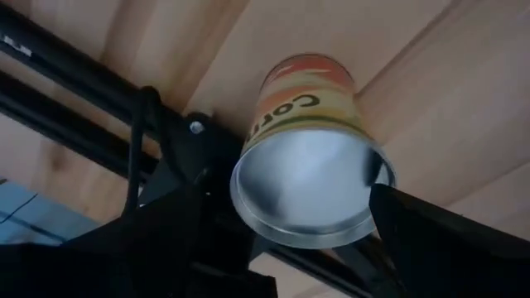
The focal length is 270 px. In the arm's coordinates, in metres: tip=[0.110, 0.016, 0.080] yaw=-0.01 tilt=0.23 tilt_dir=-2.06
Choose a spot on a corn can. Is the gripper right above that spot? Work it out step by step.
Corn can: pixel (308, 157)
Going straight down, the gripper lands at: (291, 189)
Gap right in the picture: about 0.006 m
Gap up in the picture: about 0.015 m
Picture right, in the arm's axes = (cos(yaw), sin(yaw)) = (cos(-0.01), sin(-0.01)) = (1.000, -0.010)
Picture up, in the arm's axes = (-sin(yaw), cos(yaw)) = (0.010, 1.000)
Move = gap right * picture right + gap up * picture up = 0.006 * (1.000, -0.010) + 0.015 * (0.010, 1.000) = (0.006, 0.015) m
Goal = tip + move = (0.110, 0.016) + (0.006, 0.015) = (0.116, 0.031) m
Distance to move = sqrt(0.006^2 + 0.015^2) = 0.016 m
Lined up (within 0.02 m)? 0.016 < 0.02, so yes
